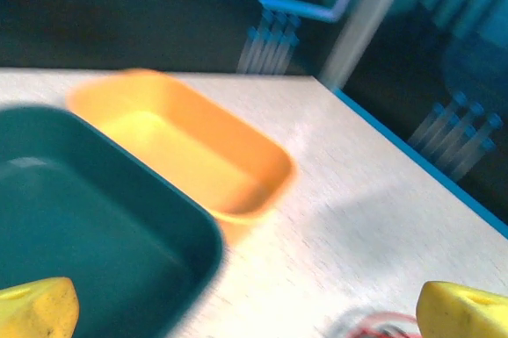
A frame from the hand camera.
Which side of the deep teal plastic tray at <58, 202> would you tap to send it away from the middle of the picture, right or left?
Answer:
right
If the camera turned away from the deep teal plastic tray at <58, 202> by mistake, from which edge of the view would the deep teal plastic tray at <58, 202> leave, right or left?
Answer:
left
